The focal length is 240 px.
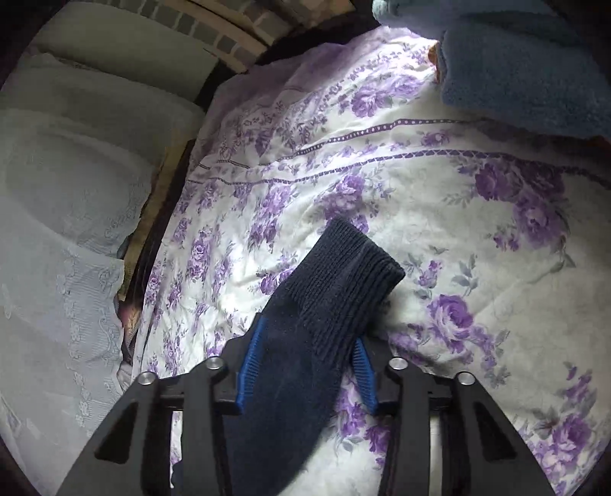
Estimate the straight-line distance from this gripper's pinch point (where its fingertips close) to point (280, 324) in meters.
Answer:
0.02

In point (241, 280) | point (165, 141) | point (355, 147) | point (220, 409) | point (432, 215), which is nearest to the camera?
point (220, 409)

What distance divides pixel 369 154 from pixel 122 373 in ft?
2.32

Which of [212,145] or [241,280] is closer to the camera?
[241,280]

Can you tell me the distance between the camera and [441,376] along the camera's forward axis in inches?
2.66

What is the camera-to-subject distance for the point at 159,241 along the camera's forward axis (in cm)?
46.4

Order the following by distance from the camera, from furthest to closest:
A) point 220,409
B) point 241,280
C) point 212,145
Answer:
point 212,145
point 241,280
point 220,409

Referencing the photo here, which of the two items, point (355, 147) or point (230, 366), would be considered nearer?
point (230, 366)

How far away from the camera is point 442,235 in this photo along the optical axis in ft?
0.27

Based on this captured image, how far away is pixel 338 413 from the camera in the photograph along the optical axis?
8.9 cm

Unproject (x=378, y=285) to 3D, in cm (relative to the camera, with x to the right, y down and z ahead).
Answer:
(2.8, 1.0, 9.2)

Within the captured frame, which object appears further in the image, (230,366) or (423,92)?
(423,92)

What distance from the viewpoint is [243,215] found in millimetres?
241

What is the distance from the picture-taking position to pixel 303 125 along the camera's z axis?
0.660 feet

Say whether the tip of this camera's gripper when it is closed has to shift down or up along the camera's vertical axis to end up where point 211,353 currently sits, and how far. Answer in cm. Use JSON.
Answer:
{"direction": "down", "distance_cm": 5.0}

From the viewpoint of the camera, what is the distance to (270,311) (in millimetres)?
126

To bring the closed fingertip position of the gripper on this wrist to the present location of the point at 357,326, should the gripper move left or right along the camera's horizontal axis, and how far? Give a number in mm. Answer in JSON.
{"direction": "right", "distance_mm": 20}

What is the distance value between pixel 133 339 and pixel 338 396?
23.00 inches

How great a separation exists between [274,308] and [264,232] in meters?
0.09

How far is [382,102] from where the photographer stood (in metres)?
0.13

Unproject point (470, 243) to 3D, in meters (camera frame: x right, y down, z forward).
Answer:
(0.060, -0.006, 0.071)

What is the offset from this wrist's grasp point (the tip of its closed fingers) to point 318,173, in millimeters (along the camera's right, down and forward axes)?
(7, -99, 32)

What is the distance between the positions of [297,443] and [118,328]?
56.2 cm

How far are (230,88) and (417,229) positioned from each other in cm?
48.9

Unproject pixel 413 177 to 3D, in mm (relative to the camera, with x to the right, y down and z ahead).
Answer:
(50, -39, 98)

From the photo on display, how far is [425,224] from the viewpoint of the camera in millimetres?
88
